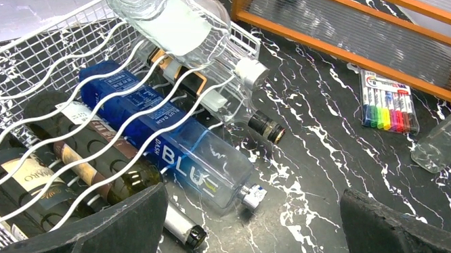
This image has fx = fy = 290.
The wine bottle near [226, 102] doesn't move. Which direction in the frame, up or down, does the dark bottle near [11, 195] have to travel to reach it? Answer: up
To end up at the wine bottle near [226, 102], should the dark bottle near [11, 195] be nudged left or right? Answer: right
Picture the gripper moving 50cm forward the way it points: would its fingertips end up short of the wine bottle near [226, 102]? Answer: no
